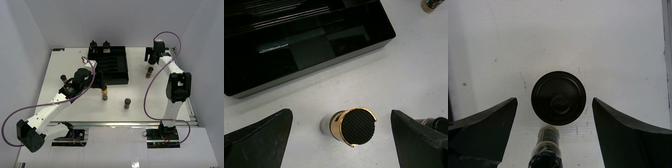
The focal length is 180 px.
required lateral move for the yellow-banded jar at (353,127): right
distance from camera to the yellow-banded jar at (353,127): 190 millimetres
